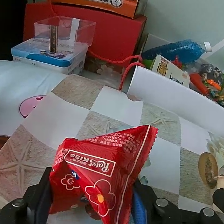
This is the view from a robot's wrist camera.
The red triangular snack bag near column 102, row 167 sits 8.7 centimetres from the camera.
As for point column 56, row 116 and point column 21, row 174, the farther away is point column 56, row 116.
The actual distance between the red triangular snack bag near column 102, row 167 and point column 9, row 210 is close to 5.4 centimetres.
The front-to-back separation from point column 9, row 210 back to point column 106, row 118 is 14.4 centimetres.
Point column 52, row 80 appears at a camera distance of 23.9 centimetres.
